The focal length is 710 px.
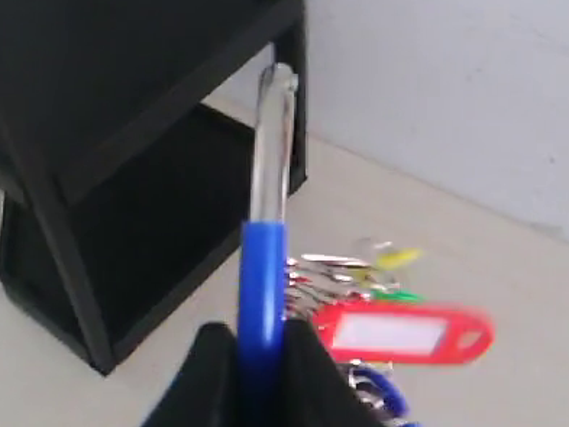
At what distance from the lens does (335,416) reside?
8.7cm

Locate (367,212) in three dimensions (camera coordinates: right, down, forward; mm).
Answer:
(63, -1, 548)

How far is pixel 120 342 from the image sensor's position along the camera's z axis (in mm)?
450

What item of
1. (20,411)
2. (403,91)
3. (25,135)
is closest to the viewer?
(25,135)

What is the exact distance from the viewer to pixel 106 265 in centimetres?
48.7

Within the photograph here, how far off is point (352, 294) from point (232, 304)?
82 mm

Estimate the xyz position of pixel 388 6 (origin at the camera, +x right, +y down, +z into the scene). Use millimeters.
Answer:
(69, -137, 472)

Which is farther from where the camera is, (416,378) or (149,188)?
(149,188)

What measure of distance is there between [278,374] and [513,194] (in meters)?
0.452

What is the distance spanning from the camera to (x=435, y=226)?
0.538 m

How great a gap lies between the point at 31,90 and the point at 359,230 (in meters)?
0.265

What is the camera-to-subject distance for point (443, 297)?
19.56 inches

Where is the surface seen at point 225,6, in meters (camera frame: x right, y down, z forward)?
(-0.035, -0.121, 0.410)

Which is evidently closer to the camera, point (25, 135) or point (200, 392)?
point (200, 392)

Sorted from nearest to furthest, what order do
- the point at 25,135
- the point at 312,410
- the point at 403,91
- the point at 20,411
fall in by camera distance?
the point at 312,410
the point at 25,135
the point at 20,411
the point at 403,91

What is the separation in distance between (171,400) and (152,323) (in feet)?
1.289

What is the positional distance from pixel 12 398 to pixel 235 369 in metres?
0.393

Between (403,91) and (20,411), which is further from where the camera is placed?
(403,91)

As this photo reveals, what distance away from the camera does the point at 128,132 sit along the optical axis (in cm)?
35.1

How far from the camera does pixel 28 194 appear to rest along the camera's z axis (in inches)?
12.90

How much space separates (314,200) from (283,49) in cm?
13.9

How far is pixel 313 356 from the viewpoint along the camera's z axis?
0.340 feet

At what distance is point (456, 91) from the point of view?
48.8cm
